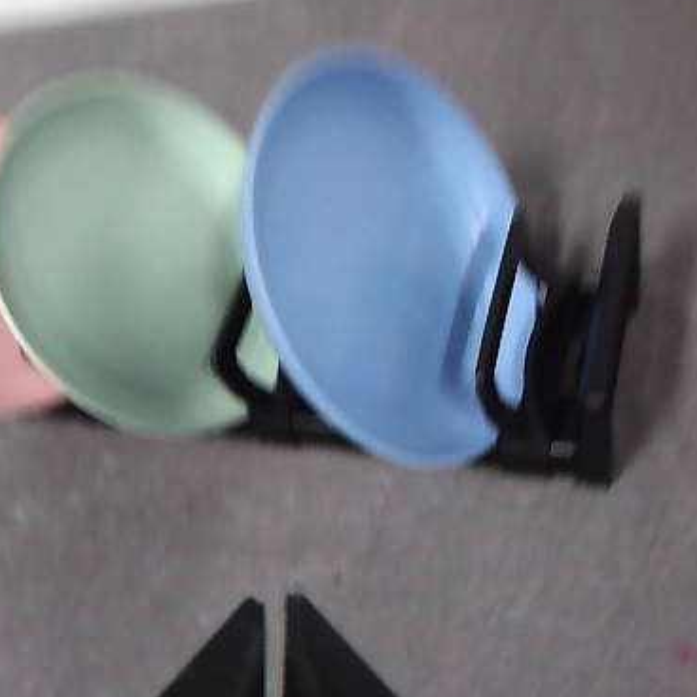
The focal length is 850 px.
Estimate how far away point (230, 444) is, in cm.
49.7
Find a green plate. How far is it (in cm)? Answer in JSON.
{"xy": [114, 268], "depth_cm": 46.7}
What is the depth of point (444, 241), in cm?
45.2
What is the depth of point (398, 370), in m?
0.414
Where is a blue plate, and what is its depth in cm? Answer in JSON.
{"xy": [379, 197], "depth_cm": 42.1}
